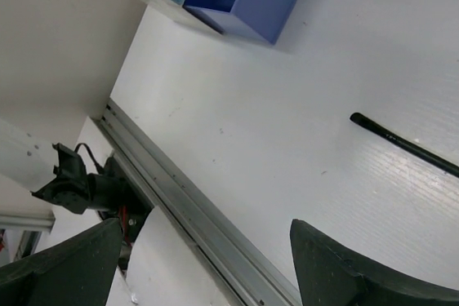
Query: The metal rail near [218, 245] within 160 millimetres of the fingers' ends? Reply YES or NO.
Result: NO.
